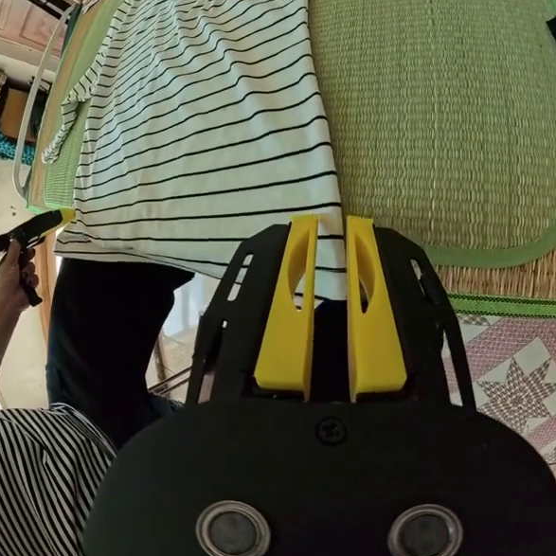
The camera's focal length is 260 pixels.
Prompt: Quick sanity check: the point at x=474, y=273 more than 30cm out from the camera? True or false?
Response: false

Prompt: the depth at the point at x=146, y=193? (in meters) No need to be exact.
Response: 0.28m

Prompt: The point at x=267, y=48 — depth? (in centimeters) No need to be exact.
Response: 19cm

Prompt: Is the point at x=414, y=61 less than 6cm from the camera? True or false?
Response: false

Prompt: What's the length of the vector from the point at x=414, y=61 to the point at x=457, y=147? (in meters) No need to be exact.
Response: 0.08m

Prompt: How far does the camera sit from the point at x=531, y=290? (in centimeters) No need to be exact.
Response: 12cm

